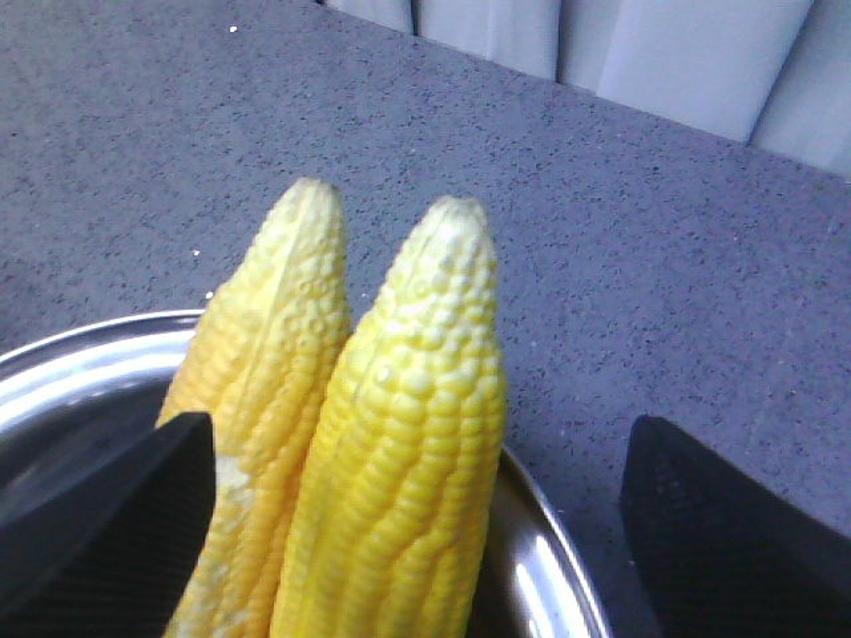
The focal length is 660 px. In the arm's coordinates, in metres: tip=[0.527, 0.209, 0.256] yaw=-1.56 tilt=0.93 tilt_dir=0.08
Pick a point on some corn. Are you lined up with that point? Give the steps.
Corn: at (382, 557)
Going straight down, the gripper lands at: (434, 497)
Gap right in the image ≈ -0.012 m
Gap up in the image ≈ -0.010 m
Image right, in the arm's axes = (cos(yaw), sin(yaw)) = (cos(-1.56), sin(-1.56)) = (0.011, -1.000)
Image up, in the arm's axes = (-sin(yaw), cos(yaw)) = (1.000, 0.011)
Move = gap right × image right + gap up × image up = -0.012 × (0.011, -1.000) + (-0.010) × (1.000, 0.011) = (-0.010, 0.012) m
New position = tip + move = (0.527, 0.209) + (-0.010, 0.012) = (0.517, 0.221) m
Length of the move = √((-0.010)² + 0.012²) = 0.016 m
Lined up (within 0.02 m)? 0.016 < 0.02, so yes
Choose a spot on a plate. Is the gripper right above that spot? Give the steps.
Plate: at (77, 375)
Going straight down, the gripper lands at: (434, 497)
Gap right in the image ≈ -0.122 m
Gap up in the image ≈ 0.057 m
Image right, in the arm's axes = (cos(yaw), sin(yaw)) = (cos(-1.56), sin(-1.56)) = (0.011, -1.000)
Image up, in the arm's axes = (-sin(yaw), cos(yaw)) = (1.000, 0.011)
Move = gap right × image right + gap up × image up = -0.122 × (0.011, -1.000) + 0.057 × (1.000, 0.011) = (0.056, 0.123) m
New position = tip + move = (0.527, 0.209) + (0.056, 0.123) = (0.583, 0.332) m
Length of the move = √(0.056² + 0.123²) = 0.135 m
Lined up (within 0.02 m)? 0.135 ≥ 0.02, so no
